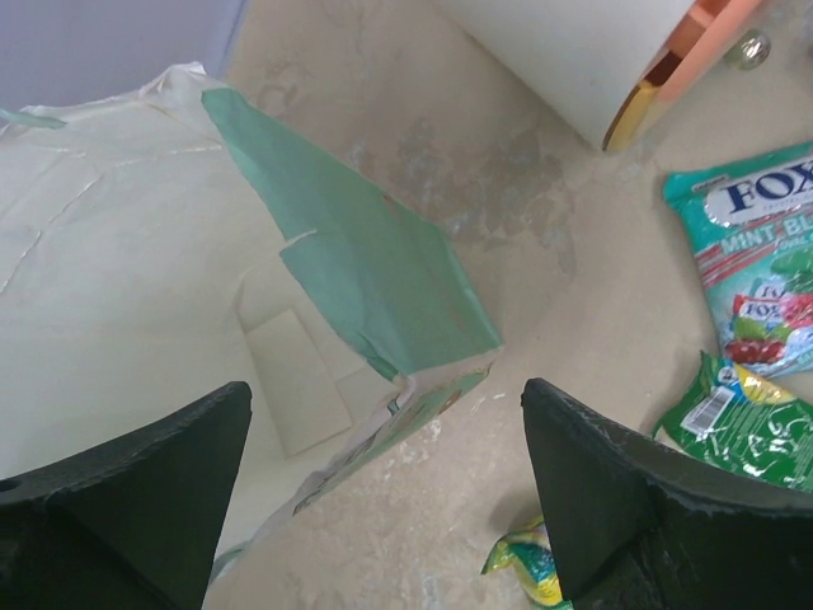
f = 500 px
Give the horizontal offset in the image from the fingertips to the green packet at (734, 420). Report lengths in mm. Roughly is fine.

Right 224 millimeters

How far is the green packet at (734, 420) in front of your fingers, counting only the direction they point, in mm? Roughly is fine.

83 millimeters

